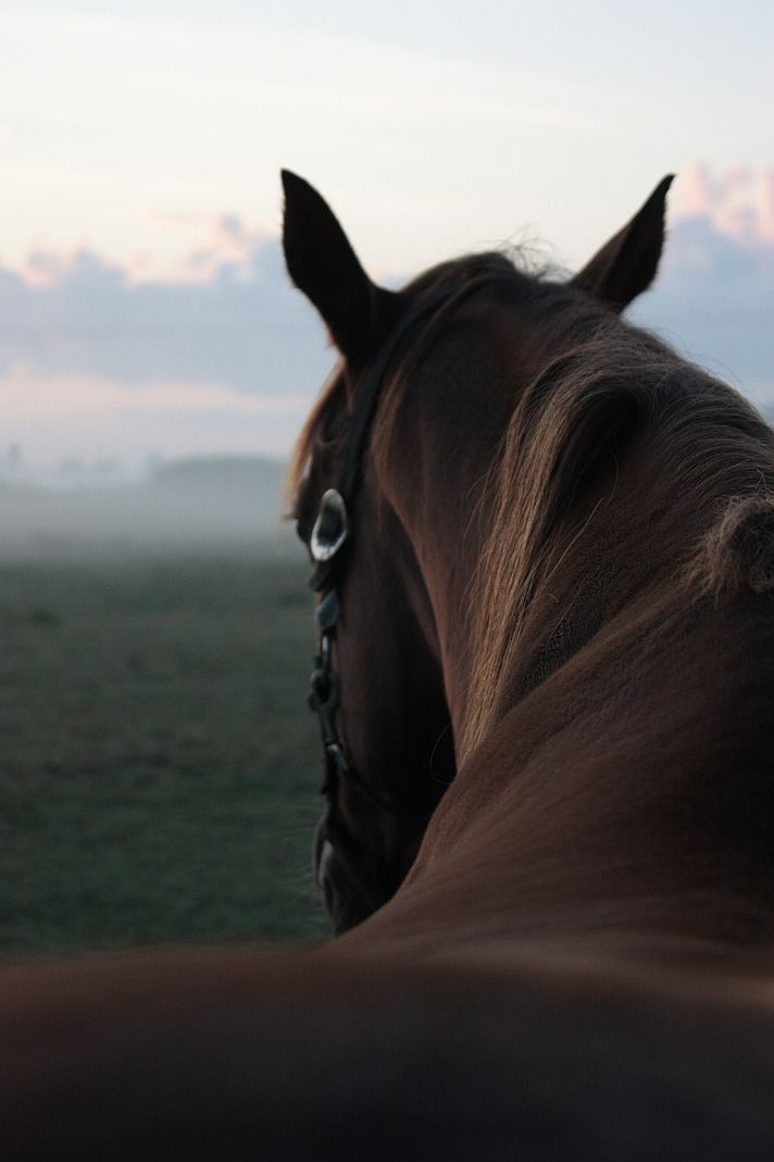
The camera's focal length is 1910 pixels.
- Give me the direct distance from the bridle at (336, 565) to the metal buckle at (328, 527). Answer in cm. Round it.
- 3 cm.
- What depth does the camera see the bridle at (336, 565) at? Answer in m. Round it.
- 1.52 m.
